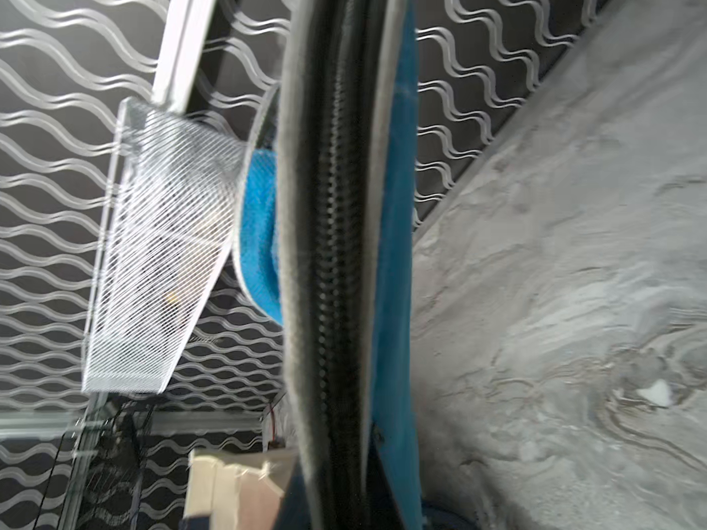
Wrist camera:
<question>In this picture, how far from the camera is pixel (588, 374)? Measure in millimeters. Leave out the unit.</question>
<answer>324</answer>
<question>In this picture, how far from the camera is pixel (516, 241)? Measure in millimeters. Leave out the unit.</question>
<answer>413</answer>
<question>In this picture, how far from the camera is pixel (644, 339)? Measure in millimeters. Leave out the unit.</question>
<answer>295</answer>
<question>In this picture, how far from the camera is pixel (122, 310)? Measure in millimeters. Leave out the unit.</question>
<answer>404</answer>
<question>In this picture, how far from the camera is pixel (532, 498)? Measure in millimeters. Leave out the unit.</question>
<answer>345</answer>
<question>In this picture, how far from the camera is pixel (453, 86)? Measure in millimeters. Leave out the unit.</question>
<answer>431</answer>
